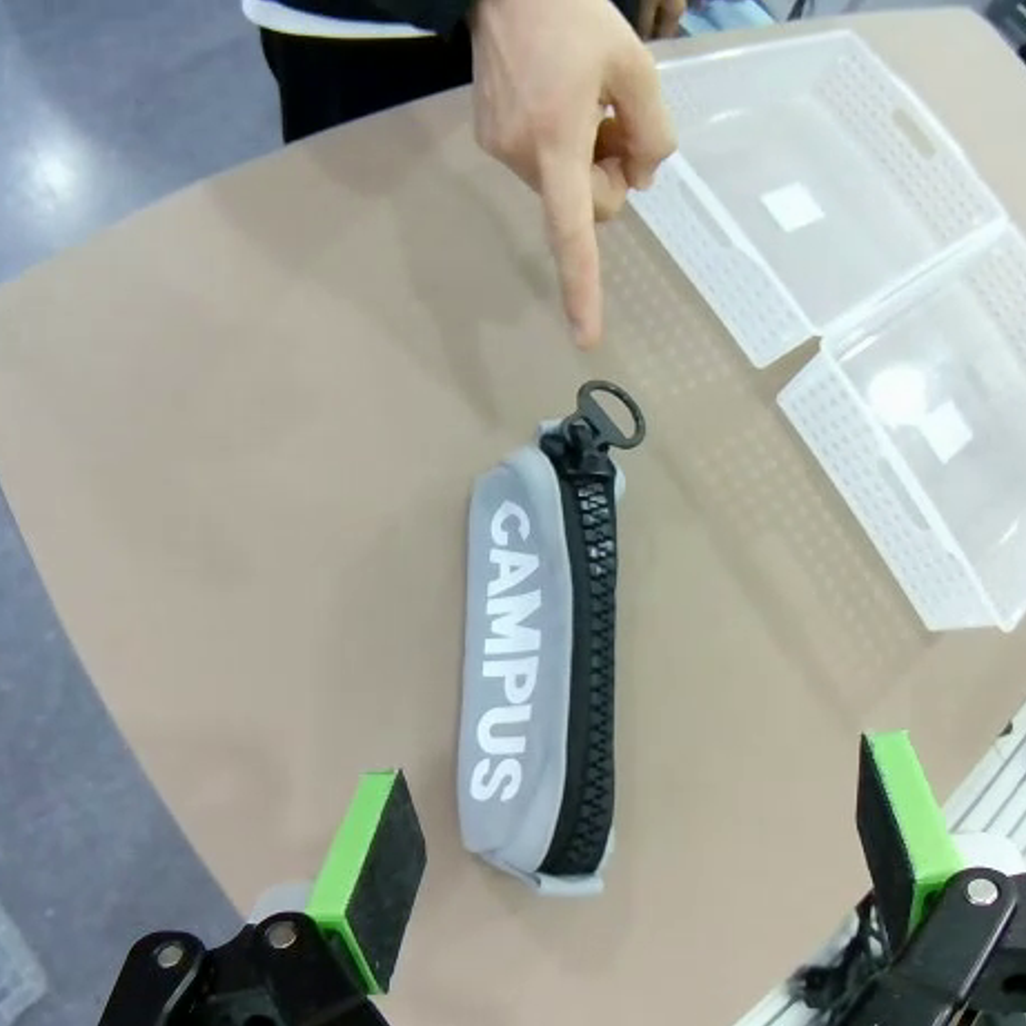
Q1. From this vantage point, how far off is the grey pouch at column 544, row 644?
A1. approx. 0.370 meters

